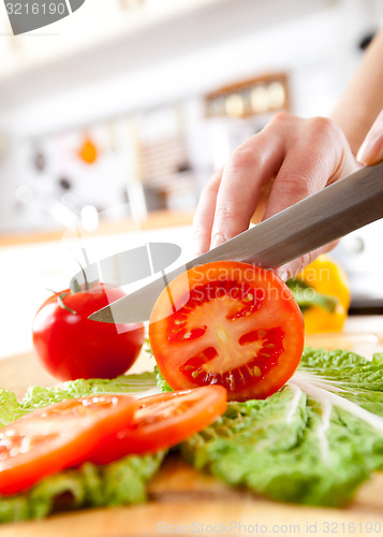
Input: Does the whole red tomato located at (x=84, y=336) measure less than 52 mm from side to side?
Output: nope
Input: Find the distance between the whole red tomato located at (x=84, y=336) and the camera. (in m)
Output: 0.573
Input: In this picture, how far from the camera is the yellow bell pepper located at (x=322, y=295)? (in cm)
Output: 67.5
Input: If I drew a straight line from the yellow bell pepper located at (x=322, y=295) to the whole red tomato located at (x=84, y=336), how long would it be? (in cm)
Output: 20.9
